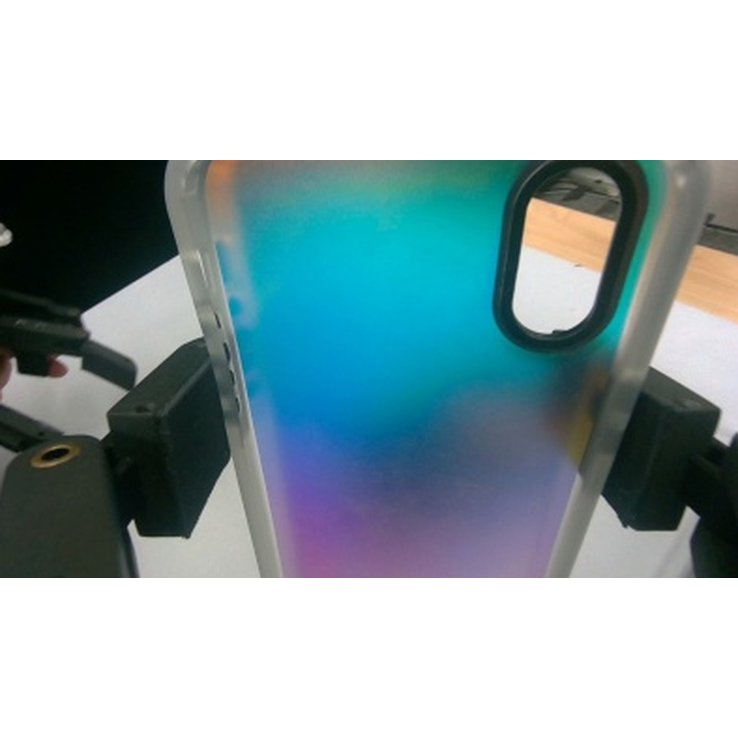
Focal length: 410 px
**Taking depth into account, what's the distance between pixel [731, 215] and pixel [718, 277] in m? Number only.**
1.346

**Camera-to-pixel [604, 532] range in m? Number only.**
0.232

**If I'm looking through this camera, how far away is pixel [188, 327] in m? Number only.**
0.425

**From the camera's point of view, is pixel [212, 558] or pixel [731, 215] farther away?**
pixel [731, 215]

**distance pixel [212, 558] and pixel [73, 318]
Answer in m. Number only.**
0.191

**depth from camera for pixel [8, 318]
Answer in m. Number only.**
0.254

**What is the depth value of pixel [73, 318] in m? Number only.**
0.279

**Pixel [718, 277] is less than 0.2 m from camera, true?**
No

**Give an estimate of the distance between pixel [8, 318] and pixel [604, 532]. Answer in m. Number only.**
0.384

